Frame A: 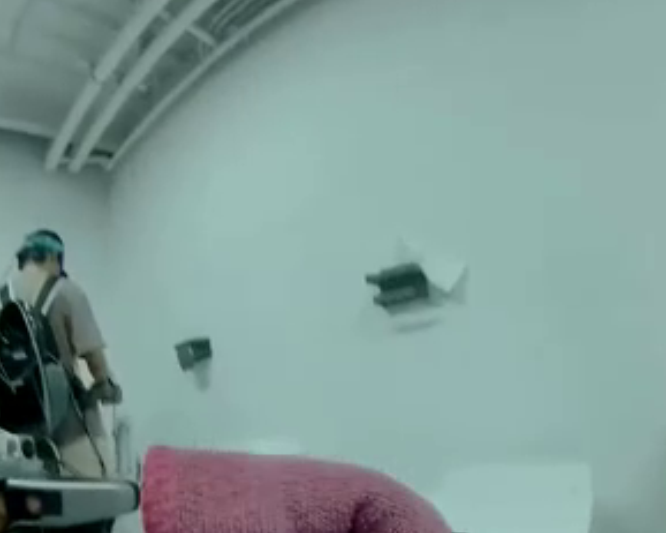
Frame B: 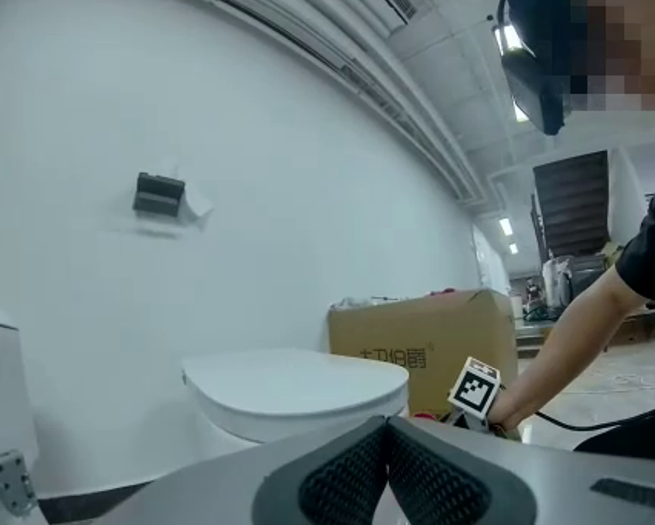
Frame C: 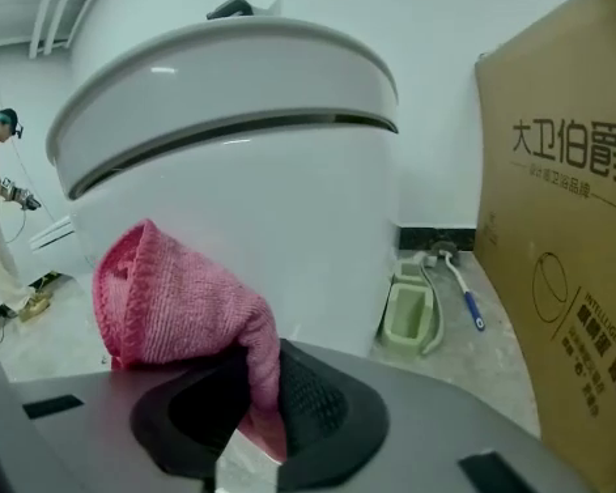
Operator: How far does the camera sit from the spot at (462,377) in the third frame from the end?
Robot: Roughly 95.0 centimetres.
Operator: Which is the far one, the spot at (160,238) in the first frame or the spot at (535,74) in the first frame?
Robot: The spot at (160,238) in the first frame is more distant.
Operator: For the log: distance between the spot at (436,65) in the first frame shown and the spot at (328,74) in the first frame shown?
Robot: Close to 45.4 centimetres.
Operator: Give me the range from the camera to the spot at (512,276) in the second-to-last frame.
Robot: That's 455.6 centimetres.
